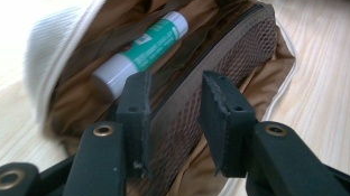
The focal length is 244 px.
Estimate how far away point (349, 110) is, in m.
0.220
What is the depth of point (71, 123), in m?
0.167
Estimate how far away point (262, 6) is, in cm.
22.1
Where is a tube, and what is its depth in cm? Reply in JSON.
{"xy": [143, 54], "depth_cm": 19.0}
